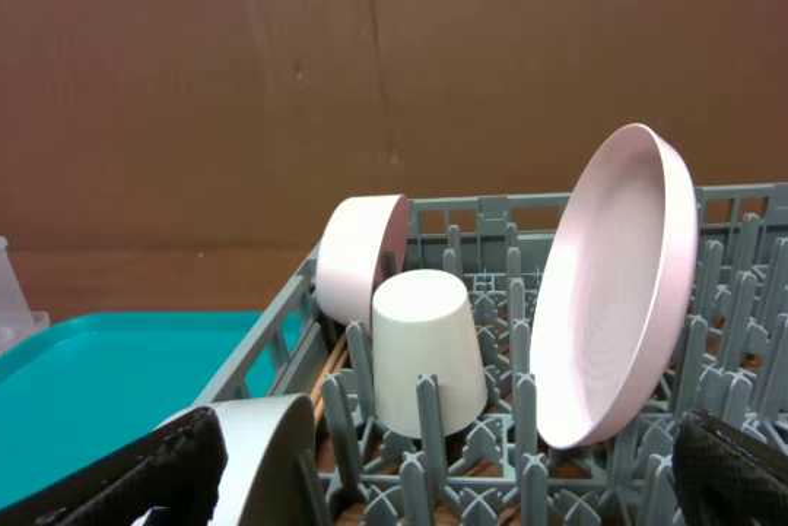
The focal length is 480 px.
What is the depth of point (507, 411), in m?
0.33
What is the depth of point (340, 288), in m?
0.34
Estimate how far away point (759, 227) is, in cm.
43.9
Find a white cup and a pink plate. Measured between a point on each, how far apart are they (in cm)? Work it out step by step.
White cup: pixel (423, 320), depth ~ 26.0 cm
Pink plate: pixel (615, 292), depth ~ 29.2 cm
Gap across the image ~ 11.7 cm
Depth gap = 29.2 - 26.0 = 3.2 cm
Straight-line distance = sqrt(gap across the image**2 + depth gap**2) = sqrt(11.7**2 + 3.2**2) = 12.1 cm
